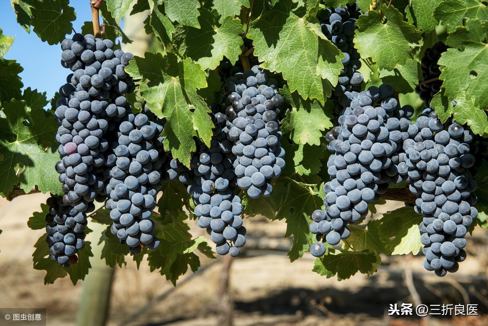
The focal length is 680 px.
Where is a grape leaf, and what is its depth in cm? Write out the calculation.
Location: (175, 100)
Edges: (151, 53), (195, 149)
Size in pixels = √((195 - 151)² + (149 - 53)²) = 106 px
True size ≈ 12.0 cm
Depth = focal length · true size / size in pixels = 680 · 12.0 / 106 = 77.0 cm
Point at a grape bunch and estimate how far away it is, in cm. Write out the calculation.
Location: (87, 119)
Edges: (66, 264), (99, 39)
Size in pixels = √((99 - 66)² + (264 - 39)²) = 227 px
True size ≈ 26.1 cm
Depth = focal length · true size / size in pixels = 680 · 26.1 / 227 = 78.2 cm
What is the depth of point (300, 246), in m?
0.851
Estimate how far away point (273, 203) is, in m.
0.841
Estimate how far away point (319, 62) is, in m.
0.782
